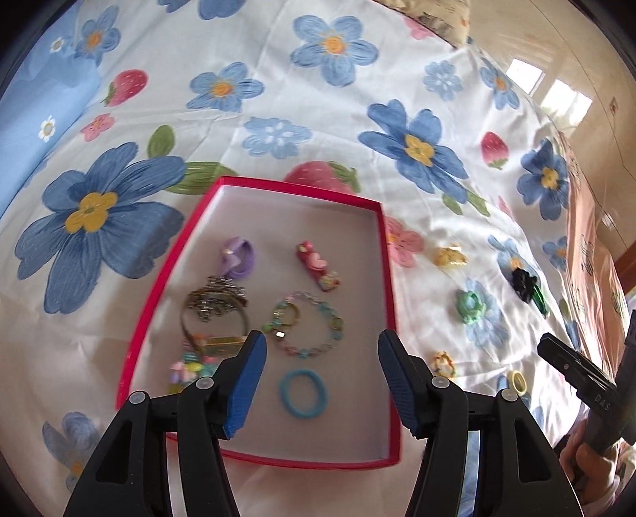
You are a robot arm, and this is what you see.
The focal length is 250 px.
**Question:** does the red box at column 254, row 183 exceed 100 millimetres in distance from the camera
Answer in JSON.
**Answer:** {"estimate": true}

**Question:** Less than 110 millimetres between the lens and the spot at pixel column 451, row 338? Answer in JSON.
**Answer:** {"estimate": false}

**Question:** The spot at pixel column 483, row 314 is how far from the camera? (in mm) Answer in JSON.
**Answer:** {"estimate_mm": 282}

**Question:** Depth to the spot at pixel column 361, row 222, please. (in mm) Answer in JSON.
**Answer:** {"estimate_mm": 311}

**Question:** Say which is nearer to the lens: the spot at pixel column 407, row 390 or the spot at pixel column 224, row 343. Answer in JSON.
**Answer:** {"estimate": "spot at pixel column 407, row 390"}

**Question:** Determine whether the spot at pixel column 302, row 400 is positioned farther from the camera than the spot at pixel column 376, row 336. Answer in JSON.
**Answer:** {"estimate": false}

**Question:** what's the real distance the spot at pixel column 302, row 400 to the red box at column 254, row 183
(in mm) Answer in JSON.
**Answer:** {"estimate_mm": 254}

